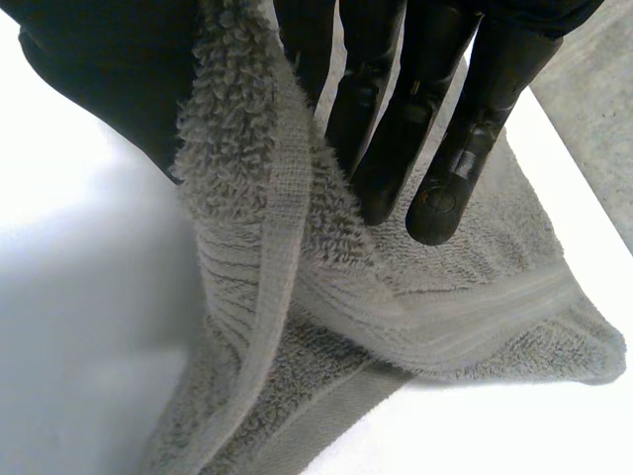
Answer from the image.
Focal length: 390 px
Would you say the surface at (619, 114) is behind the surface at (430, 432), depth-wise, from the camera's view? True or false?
true
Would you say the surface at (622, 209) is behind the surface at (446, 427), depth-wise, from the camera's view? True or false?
true
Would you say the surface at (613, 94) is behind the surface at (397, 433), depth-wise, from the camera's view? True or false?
true
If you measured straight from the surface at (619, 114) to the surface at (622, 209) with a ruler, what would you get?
12.7 cm
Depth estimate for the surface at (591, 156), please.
54.2 cm
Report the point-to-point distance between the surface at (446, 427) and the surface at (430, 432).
1.2 cm
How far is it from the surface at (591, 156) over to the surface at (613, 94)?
8.3 cm
